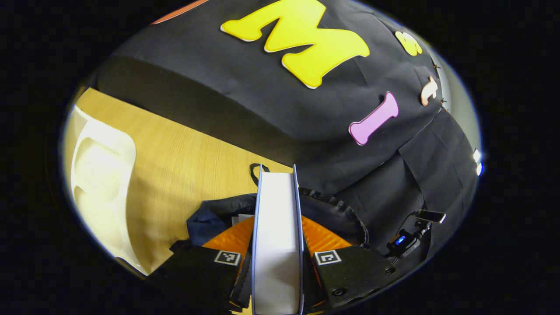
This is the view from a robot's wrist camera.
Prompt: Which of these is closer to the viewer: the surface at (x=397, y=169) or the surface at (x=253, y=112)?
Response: the surface at (x=253, y=112)

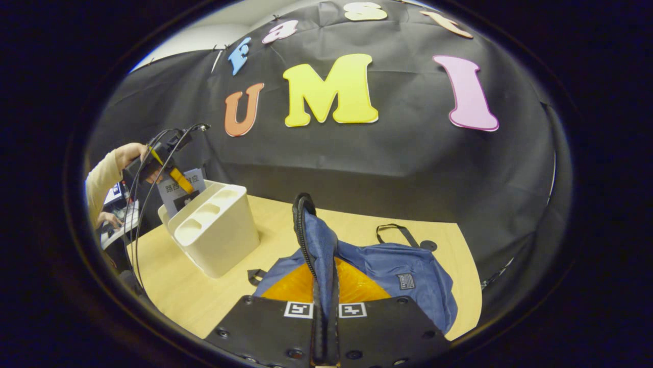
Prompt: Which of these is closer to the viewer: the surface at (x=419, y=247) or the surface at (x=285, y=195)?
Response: the surface at (x=419, y=247)

